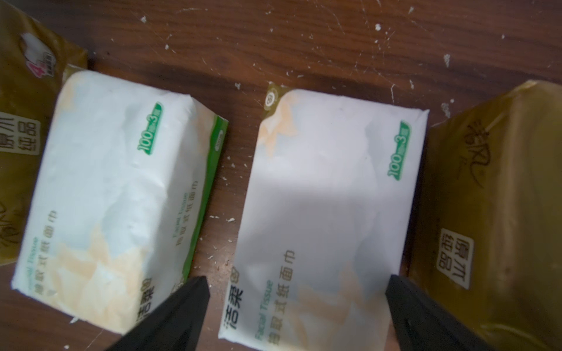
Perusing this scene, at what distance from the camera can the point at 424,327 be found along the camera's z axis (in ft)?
0.23

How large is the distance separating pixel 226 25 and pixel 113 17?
11.7 cm

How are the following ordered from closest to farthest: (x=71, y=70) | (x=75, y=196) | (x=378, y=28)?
1. (x=75, y=196)
2. (x=71, y=70)
3. (x=378, y=28)

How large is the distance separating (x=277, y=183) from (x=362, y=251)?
0.05 m

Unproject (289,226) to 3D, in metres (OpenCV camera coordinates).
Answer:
(0.001, 0.024, 0.101)

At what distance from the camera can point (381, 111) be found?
0.10 meters

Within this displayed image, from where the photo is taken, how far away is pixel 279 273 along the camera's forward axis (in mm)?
100

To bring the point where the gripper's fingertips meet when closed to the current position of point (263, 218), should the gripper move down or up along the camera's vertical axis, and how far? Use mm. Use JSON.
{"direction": "up", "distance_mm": 30}

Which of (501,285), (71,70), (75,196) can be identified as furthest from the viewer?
(71,70)

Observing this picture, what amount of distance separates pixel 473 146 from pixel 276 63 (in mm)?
149

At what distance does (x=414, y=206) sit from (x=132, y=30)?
11.53 inches

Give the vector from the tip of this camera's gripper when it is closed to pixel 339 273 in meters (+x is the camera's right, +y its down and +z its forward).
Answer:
(0.020, -0.006, 0.004)

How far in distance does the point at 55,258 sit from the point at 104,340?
0.367 ft

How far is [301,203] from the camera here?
0.10m

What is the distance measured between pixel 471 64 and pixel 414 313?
7.15 inches

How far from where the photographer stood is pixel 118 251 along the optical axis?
0.357ft

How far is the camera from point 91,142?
4.54 inches

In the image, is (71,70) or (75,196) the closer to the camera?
(75,196)

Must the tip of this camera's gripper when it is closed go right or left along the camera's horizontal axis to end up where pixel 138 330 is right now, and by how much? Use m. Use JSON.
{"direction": "left", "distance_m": 0.051}

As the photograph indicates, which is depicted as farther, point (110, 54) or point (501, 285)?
point (110, 54)

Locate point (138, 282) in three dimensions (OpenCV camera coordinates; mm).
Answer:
(-84, 56, 110)

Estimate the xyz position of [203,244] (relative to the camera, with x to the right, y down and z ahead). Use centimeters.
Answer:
(-7.2, 5.4, 16.8)

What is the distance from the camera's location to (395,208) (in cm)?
9.8

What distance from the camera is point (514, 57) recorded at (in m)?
0.15

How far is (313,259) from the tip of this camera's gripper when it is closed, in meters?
0.01

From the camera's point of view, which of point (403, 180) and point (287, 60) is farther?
point (287, 60)

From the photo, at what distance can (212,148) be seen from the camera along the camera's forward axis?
5.84 inches
